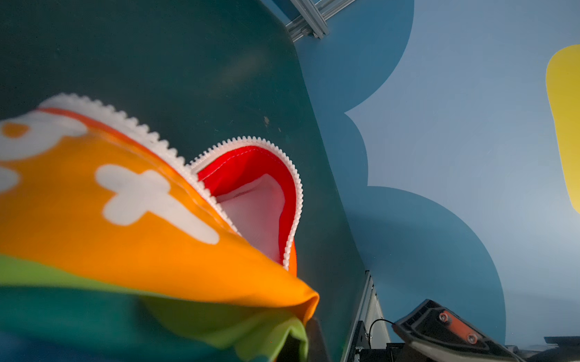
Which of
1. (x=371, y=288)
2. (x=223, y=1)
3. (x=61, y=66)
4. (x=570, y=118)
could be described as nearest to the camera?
(x=61, y=66)

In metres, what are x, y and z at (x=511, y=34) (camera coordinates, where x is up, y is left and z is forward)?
(0.292, -0.476, 0.499)

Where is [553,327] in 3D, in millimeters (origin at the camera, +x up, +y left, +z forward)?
(-335, -650, 522)

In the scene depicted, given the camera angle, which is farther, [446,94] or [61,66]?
[446,94]

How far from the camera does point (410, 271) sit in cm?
66.2

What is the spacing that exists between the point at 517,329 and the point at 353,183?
0.55 meters

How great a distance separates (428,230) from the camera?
0.62 metres

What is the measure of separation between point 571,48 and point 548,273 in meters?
0.46

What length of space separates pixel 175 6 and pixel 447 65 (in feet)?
1.90

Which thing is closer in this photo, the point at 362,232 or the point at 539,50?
the point at 539,50

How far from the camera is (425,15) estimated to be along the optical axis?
1.852ft

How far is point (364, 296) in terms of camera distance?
60.9 cm

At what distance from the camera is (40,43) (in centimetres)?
17.4

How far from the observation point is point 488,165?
54.4 centimetres

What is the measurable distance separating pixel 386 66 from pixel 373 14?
12.6 cm

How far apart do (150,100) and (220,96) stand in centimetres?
10.6

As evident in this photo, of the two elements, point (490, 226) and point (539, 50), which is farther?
point (490, 226)

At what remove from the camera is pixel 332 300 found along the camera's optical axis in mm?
449

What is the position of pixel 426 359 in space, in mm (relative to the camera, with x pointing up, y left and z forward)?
(-134, -110, 174)

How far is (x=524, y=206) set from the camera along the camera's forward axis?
52.2 centimetres

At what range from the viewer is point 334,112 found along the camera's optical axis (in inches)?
27.40

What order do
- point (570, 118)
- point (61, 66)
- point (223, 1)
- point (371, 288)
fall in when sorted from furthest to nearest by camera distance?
1. point (371, 288)
2. point (570, 118)
3. point (223, 1)
4. point (61, 66)

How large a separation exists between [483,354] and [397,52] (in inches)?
24.69
